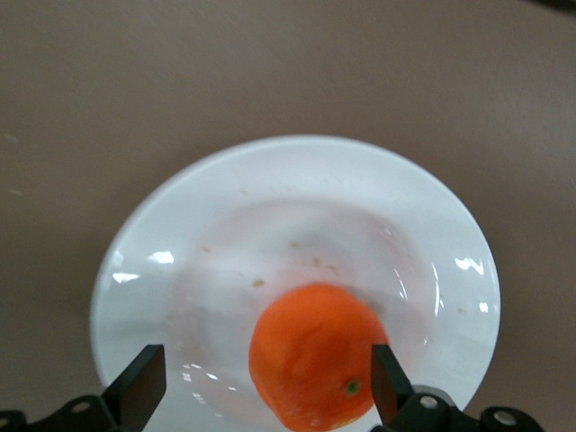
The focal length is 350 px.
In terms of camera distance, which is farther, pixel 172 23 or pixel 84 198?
pixel 84 198

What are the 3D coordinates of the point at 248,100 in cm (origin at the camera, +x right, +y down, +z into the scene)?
(-2.3, -6.6, 19.3)

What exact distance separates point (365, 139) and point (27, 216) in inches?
7.90

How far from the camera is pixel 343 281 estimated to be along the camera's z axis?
0.207 m

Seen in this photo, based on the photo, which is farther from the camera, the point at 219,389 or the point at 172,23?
the point at 219,389

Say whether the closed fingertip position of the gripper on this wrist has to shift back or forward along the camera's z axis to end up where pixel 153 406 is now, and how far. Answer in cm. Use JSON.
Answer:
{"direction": "back", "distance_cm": 2.6}

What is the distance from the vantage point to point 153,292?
0.190 m

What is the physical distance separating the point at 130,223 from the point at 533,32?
0.797ft

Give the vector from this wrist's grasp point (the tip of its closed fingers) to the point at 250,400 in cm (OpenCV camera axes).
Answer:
(-1.5, 5.2, 5.6)

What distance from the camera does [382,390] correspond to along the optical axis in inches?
5.06

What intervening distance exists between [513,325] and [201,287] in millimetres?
223

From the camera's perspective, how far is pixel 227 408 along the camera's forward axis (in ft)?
0.713

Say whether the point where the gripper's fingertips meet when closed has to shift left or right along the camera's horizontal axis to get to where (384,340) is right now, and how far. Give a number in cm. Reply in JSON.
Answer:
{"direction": "right", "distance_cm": 6.0}

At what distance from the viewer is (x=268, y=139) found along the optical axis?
7.81 inches

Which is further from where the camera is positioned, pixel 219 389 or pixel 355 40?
pixel 219 389

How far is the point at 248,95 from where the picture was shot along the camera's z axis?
192 millimetres

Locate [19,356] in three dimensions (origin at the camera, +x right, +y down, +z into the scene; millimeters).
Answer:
(-175, 88, 223)

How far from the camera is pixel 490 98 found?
0.203 meters

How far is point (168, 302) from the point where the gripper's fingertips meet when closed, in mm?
68

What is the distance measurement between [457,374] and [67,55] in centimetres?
28.6

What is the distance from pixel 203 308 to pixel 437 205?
5.62 inches

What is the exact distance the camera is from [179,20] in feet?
0.586

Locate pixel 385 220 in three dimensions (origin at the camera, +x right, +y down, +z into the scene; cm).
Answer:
(5.3, 0.0, 19.3)

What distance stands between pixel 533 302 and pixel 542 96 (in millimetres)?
142

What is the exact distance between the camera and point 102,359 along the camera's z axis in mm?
193
